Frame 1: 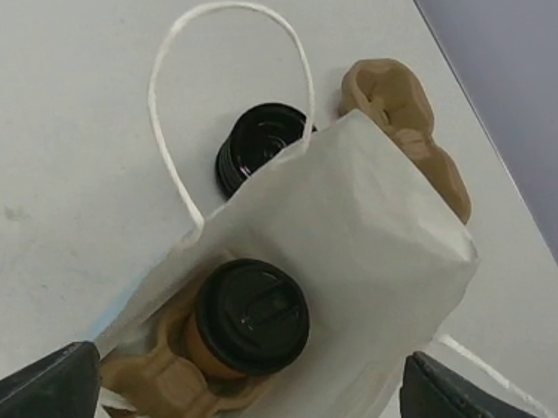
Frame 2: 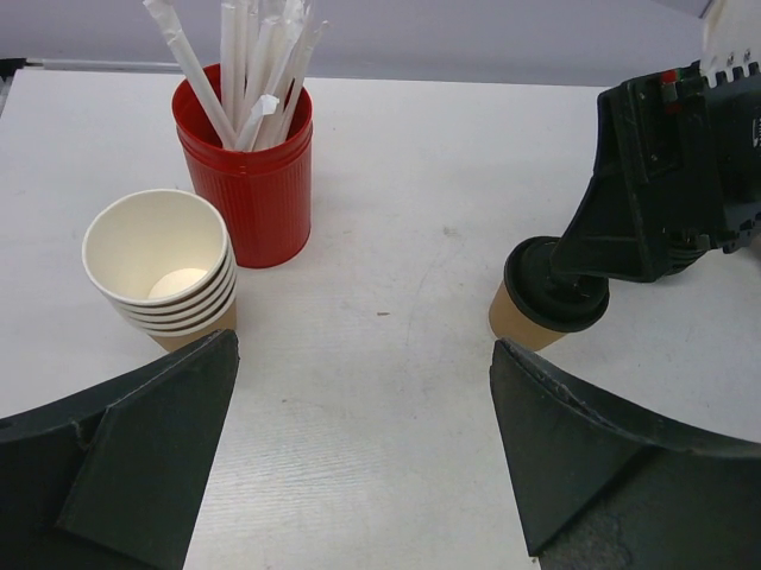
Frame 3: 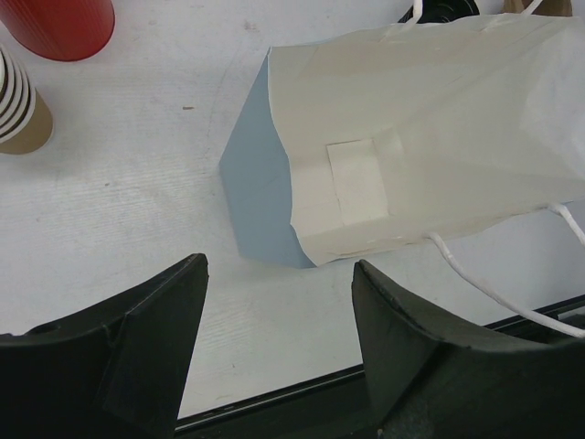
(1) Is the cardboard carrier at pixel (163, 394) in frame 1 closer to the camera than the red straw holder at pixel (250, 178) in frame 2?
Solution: No
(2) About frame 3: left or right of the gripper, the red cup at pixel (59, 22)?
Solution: left
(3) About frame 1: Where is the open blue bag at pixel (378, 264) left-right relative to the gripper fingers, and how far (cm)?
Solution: 7.5 right
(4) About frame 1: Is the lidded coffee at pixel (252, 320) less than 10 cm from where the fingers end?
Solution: No
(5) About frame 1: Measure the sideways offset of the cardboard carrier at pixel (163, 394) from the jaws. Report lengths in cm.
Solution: 7.6 left
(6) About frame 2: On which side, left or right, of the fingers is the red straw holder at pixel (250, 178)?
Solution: left
